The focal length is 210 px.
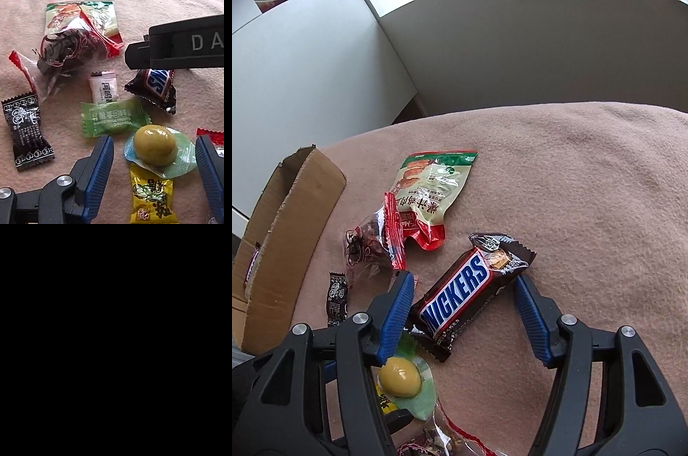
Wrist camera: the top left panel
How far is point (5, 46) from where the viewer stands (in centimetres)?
18.6

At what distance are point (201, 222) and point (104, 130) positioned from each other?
0.089 m

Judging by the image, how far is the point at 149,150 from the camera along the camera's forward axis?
12.6 centimetres

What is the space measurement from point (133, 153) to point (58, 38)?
9.4 cm

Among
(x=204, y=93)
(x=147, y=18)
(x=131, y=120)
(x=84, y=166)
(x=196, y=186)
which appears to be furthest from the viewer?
(x=147, y=18)

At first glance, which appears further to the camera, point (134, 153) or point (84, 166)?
point (134, 153)

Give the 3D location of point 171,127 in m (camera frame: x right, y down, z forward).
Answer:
(0.043, 0.012, 0.153)

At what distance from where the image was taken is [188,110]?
0.161 m

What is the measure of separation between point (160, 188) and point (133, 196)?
0.057ft

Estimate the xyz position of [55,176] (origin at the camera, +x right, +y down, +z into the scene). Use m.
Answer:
(-0.038, 0.042, 0.130)

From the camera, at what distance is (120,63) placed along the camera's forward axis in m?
0.180

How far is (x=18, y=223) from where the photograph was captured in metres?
0.073

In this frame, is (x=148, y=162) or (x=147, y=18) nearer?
(x=148, y=162)

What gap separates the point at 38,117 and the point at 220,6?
27.7 centimetres

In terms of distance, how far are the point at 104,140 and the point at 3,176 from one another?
7.7 centimetres

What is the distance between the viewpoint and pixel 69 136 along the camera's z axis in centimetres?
14.7

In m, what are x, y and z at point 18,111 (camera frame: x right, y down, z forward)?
(-0.068, 0.001, 0.144)

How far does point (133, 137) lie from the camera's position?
0.134 meters

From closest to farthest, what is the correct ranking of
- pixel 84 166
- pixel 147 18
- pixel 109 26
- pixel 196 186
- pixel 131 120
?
1. pixel 84 166
2. pixel 196 186
3. pixel 131 120
4. pixel 109 26
5. pixel 147 18

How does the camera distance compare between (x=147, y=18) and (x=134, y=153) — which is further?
(x=147, y=18)

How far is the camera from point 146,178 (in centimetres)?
13.0

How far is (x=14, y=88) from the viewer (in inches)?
6.43

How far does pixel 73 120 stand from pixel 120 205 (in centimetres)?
6.7
